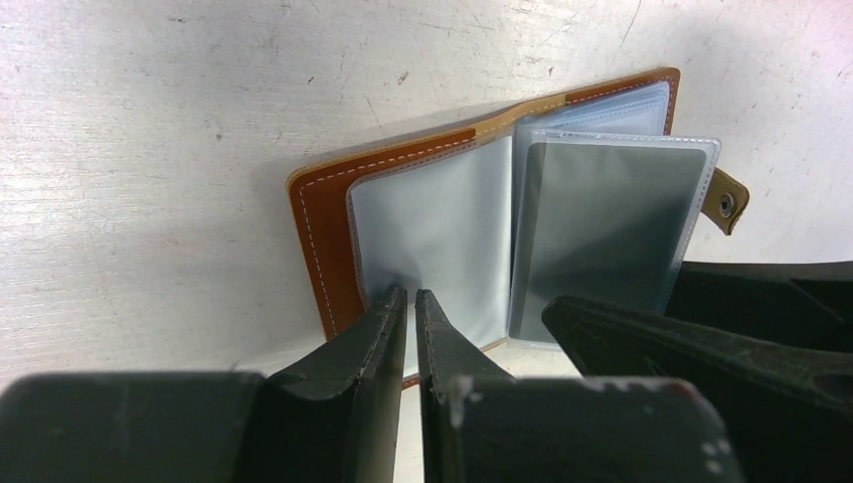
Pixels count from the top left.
[request] What side-to-side motion aligns the claw with the card holder located at (336,203)? Tell me briefly.
[reply] Best guess: 2.1 cm left.
[request] Could you estimate how far the brown cover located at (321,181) is from the fingertips of the gripper? Tell me briefly.
[reply] Around 5.0 cm to the brown cover.
[request] How far away does the card holder located at (336,203) sit from the point where this was shot? Tell me briefly.
[reply] About 13.0 cm from the camera.
